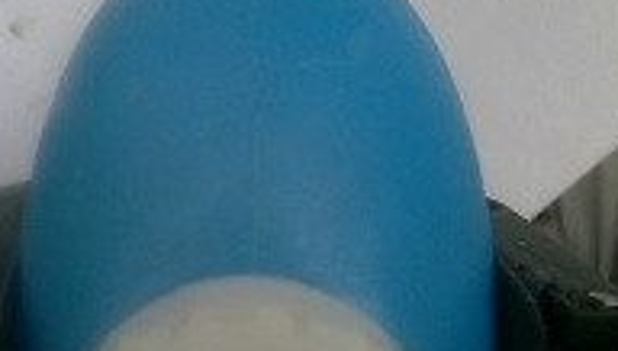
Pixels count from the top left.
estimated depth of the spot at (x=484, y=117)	38 centimeters
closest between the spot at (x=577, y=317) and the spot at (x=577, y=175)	the spot at (x=577, y=317)
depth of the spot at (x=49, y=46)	36 centimeters
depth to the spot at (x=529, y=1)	37 centimeters
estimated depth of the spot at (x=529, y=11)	37 centimeters
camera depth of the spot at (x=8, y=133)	36 centimeters
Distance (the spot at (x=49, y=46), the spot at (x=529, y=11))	24 centimeters
